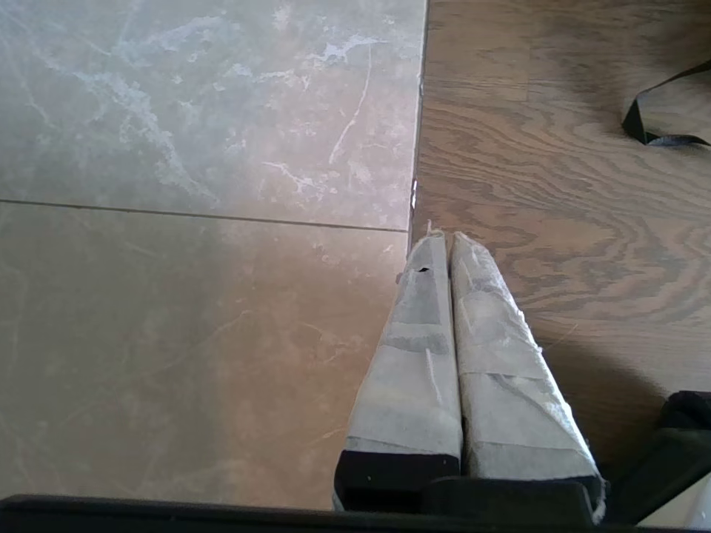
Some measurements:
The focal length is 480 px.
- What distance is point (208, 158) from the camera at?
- 0.603 meters
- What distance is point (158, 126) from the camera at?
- 0.610 meters
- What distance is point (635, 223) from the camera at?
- 0.550 meters
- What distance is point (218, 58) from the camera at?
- 0.603 meters
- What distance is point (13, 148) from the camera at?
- 0.632 meters
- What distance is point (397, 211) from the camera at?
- 0.579 meters
